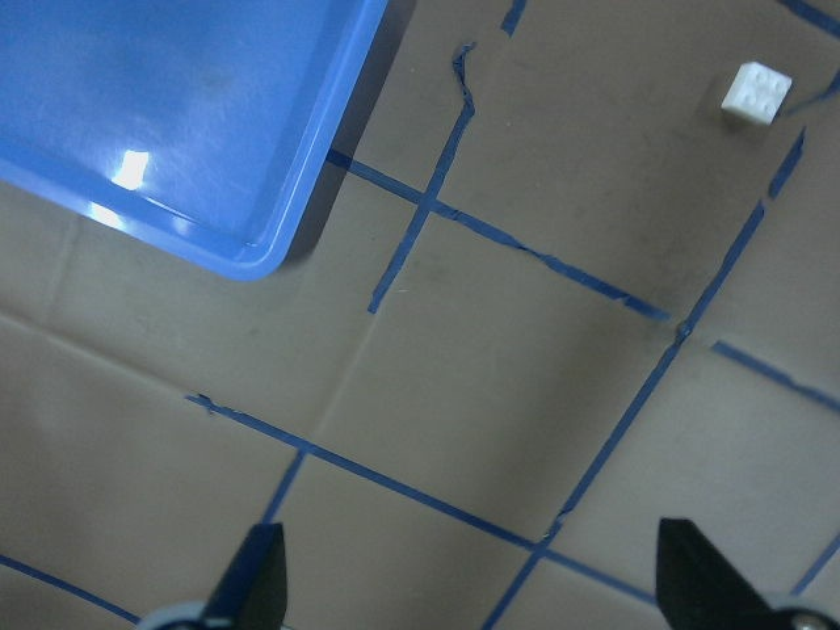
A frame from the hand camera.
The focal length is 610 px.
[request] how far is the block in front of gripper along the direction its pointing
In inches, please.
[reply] 11.3 inches
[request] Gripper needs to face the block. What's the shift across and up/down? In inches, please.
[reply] 8.9 inches right, 7.6 inches up
